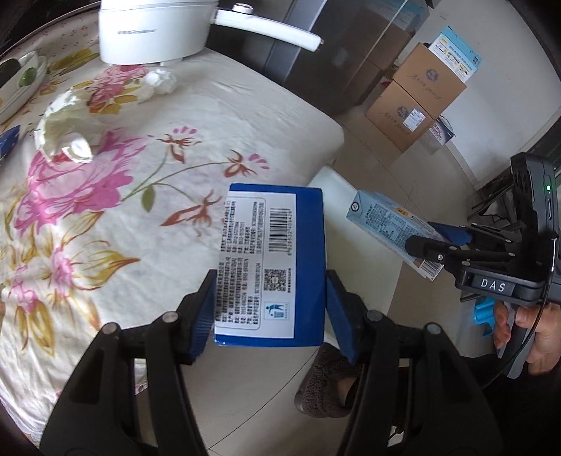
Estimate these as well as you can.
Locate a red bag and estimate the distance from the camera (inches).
I can't answer that: there isn't a red bag in the photo.
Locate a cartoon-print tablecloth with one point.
I can't tell, because I don't see any cartoon-print tablecloth.
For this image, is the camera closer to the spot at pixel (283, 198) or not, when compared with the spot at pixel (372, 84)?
yes
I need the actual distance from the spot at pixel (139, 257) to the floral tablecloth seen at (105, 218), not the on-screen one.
~2.0 in
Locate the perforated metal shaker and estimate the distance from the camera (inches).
I'd need a view that shows the perforated metal shaker, and this one doesn't.
